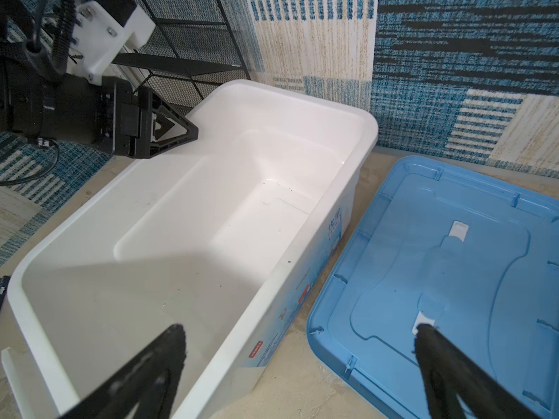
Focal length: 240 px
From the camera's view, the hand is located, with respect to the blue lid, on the left.
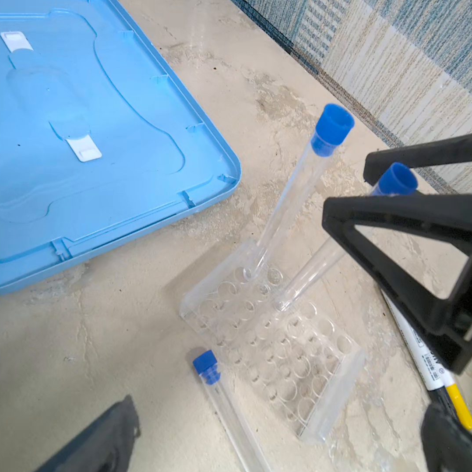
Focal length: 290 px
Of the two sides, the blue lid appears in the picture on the right.
